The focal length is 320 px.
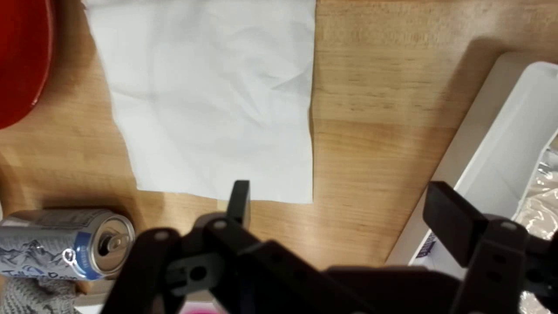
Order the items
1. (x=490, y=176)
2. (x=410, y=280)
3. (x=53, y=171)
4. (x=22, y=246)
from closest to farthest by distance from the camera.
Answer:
(x=410, y=280) → (x=490, y=176) → (x=22, y=246) → (x=53, y=171)

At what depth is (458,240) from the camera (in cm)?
13.1

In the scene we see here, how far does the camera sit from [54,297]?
15.34 inches

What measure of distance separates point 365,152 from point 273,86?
0.09 metres

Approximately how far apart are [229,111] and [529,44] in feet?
0.65

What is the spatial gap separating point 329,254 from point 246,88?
0.18 metres

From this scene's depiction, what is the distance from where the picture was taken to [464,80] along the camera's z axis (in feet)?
0.68

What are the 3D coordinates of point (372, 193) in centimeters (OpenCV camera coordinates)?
(7.6, 3.0, 26.1)

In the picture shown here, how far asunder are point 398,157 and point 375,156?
0.02 meters

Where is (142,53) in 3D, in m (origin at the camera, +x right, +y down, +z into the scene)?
(-0.101, -0.077, 0.237)

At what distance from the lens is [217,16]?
8.38 inches

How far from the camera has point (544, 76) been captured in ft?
0.54

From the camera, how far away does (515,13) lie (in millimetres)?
185

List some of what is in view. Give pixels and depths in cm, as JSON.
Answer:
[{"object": "napkin", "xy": [218, 100], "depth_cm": 24.3}]

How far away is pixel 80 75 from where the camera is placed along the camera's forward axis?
262 mm

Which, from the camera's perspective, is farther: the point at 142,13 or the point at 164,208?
the point at 164,208

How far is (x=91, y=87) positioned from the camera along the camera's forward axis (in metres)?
0.27

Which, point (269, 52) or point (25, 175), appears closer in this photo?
point (269, 52)
